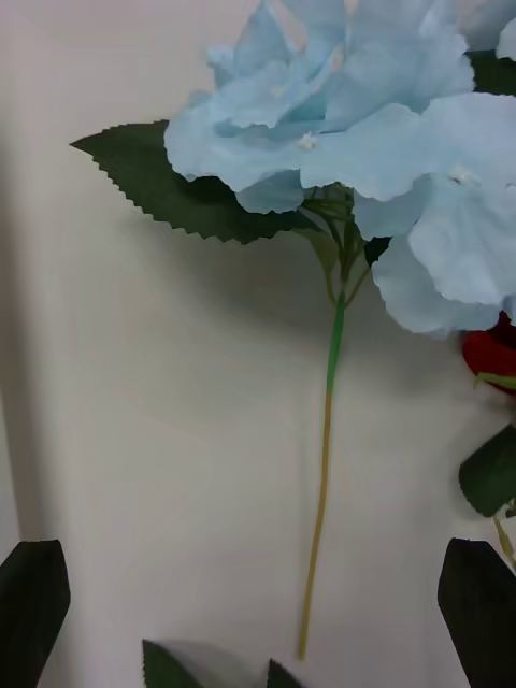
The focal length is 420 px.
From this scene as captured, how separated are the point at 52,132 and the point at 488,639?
0.818 feet

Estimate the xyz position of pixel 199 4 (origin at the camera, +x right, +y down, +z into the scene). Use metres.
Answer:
(-0.028, -0.172, 0.210)

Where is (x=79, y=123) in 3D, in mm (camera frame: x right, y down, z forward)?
(-87, -109, 205)

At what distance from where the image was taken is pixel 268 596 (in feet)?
0.686

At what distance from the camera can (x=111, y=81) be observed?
206mm

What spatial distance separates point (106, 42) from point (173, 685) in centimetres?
31.8

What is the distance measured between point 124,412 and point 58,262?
79mm

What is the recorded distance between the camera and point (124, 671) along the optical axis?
203 mm

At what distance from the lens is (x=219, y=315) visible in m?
0.209

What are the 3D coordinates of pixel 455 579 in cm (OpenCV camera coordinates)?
(4.6, 5.5, 9.7)

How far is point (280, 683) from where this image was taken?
20.7 centimetres

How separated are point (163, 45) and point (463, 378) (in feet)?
0.749

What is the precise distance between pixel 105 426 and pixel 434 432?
0.166 metres

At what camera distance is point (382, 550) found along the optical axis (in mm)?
214

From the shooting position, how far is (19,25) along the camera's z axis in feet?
0.667

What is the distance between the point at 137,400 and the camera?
0.673ft

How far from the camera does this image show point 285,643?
0.210 meters

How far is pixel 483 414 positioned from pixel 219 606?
16.6 centimetres
